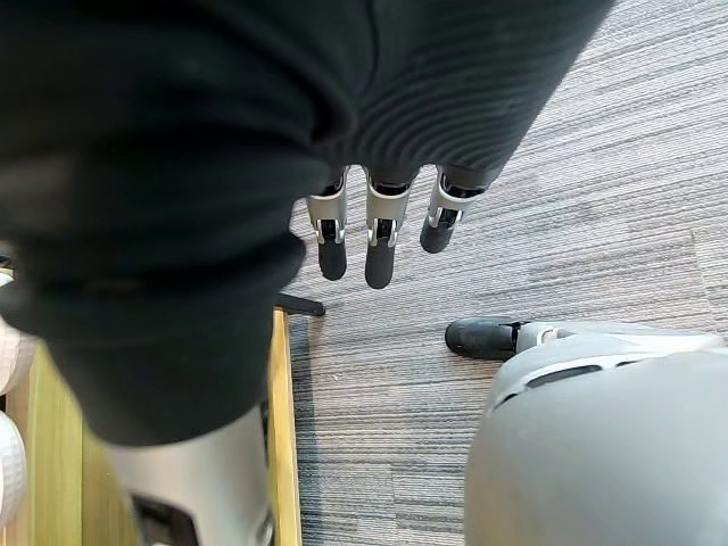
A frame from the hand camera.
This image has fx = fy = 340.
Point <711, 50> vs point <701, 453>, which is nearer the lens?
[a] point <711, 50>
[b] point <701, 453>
b
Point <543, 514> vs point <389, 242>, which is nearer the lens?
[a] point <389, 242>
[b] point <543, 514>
b
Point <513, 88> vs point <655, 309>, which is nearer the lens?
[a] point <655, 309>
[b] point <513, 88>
b
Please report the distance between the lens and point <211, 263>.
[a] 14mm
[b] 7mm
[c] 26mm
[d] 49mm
d
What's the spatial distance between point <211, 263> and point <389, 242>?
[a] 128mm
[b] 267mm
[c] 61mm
a
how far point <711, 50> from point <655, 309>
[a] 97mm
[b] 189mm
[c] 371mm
c
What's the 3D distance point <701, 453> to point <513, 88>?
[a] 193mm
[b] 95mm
b
